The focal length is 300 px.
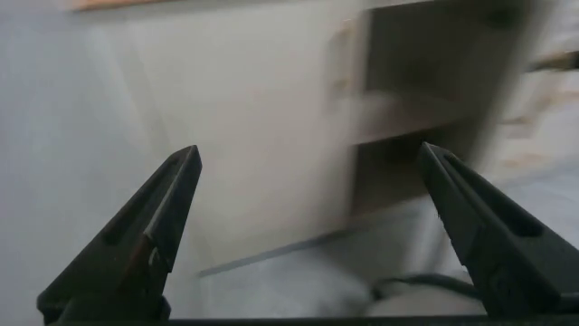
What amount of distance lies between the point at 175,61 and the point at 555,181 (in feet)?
4.376

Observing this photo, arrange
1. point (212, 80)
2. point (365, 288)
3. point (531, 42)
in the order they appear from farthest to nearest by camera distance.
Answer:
point (365, 288) → point (531, 42) → point (212, 80)

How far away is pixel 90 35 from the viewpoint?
384mm

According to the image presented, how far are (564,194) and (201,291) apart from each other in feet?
4.165

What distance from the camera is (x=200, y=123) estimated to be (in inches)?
20.18

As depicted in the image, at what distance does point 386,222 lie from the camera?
3.312 feet

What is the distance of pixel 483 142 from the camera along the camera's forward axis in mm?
782

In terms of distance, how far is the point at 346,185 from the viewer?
782 mm

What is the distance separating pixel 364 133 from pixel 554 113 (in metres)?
0.647

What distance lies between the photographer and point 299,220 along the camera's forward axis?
2.614 ft

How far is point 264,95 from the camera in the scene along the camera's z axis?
1.705ft

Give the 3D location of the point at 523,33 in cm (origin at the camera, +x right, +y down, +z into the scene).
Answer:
(48.4, -27.3, 60.5)

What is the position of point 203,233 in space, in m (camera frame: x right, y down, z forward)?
(-0.203, 0.158, 0.692)

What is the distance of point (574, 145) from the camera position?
1048 millimetres

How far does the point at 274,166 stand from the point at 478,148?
57.0 centimetres

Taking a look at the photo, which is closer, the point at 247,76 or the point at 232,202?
the point at 247,76

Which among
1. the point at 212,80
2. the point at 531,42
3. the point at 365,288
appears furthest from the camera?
the point at 365,288

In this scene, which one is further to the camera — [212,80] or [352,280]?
[352,280]

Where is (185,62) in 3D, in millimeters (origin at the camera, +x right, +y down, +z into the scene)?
(-157, -156, 440)

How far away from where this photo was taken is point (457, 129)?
82.8cm

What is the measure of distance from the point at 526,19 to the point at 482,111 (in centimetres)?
22.5

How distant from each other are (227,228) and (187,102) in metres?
0.345

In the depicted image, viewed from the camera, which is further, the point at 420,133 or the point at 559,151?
the point at 559,151
